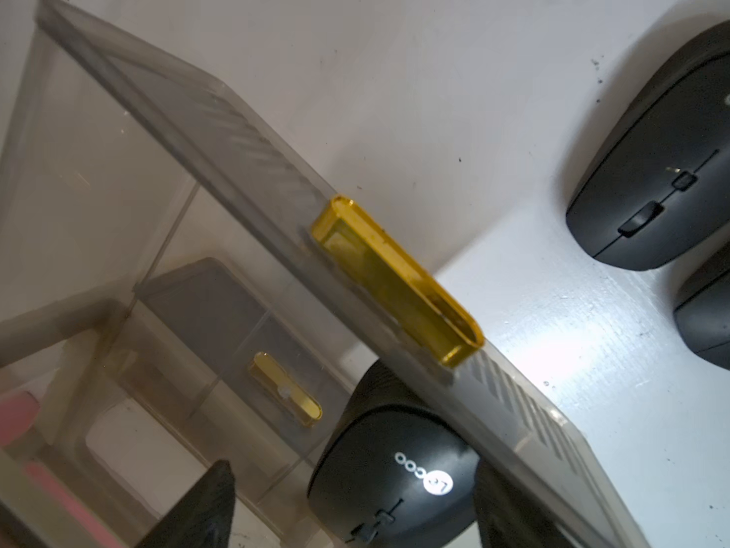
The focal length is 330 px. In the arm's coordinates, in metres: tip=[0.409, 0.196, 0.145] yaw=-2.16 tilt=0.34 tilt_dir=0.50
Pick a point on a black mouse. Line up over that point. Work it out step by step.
Black mouse: pixel (717, 125)
Where the gripper would land: (411, 313)
Offset right in the picture ≈ 0.115 m
Offset up in the picture ≈ 0.096 m
Picture right, in the arm's axes = (cos(yaw), sin(yaw)) = (cos(-2.16), sin(-2.16)) = (-0.556, -0.831)
Picture up, in the arm's axes = (-sin(yaw), cos(yaw)) = (0.831, -0.556)
Move = offset right × picture right + offset up × picture up = 0.115 × (-0.556, -0.831) + 0.096 × (0.831, -0.556) = (0.016, -0.149) m
Target = tip + move = (0.409, 0.196) + (0.016, -0.149) = (0.425, 0.047) m
Distance to move = √(0.016² + (-0.149)²) = 0.150 m
Lined up to begin with (within 0.02 m)? 0.150 ≥ 0.02, so no
